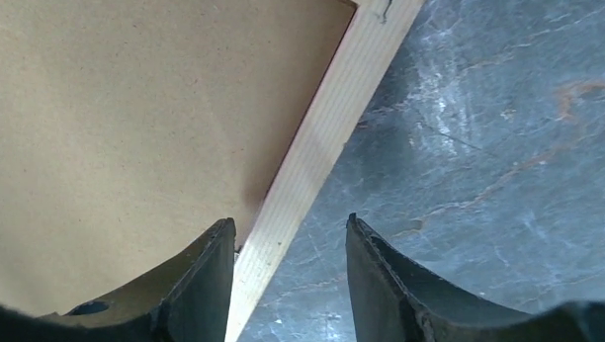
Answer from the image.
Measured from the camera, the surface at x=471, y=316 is 6.5 centimetres away.
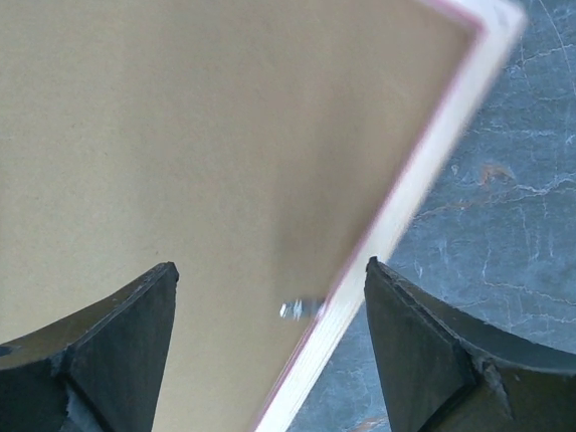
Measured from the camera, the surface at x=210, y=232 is 24.4 centimetres away.
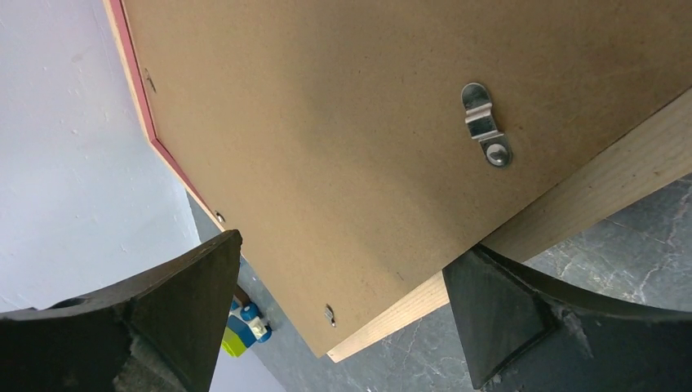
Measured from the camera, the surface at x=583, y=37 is 8.0 centimetres away.
